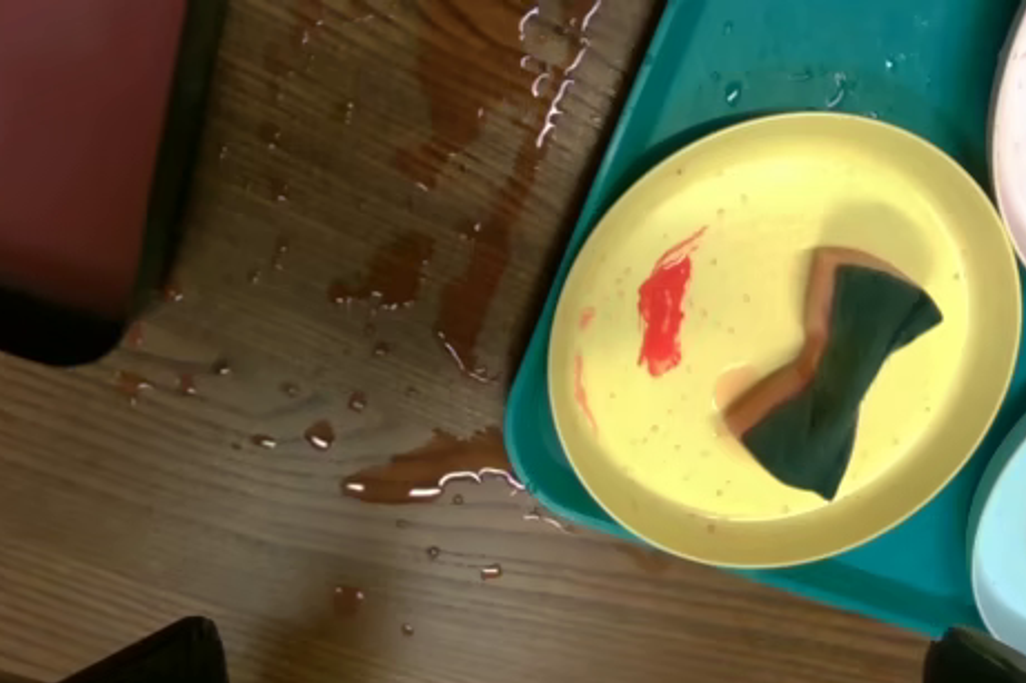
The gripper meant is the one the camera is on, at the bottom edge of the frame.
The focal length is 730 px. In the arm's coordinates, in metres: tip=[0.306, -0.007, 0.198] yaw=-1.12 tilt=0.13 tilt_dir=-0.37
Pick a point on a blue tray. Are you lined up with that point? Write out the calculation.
Blue tray: at (893, 58)
Where the gripper would land: (527, 299)
Error right in the image ≈ 0.133 m
Error up in the image ≈ 0.090 m
Image right, in the arm's axes = (cos(yaw), sin(yaw)) = (cos(-1.12), sin(-1.12)) = (0.436, -0.900)
Image up, in the arm's axes = (-sin(yaw), cos(yaw)) = (0.900, 0.436)
Move = error right * image right + error up * image up = 0.133 * (0.436, -0.900) + 0.090 * (0.900, 0.436) = (0.139, -0.080) m
Goal = tip + move = (0.306, -0.007) + (0.139, -0.080) = (0.445, -0.087) m
Distance to move = sqrt(0.139^2 + (-0.080)^2) = 0.160 m
Lined up (within 0.02 m)? 0.160 >= 0.02, so no
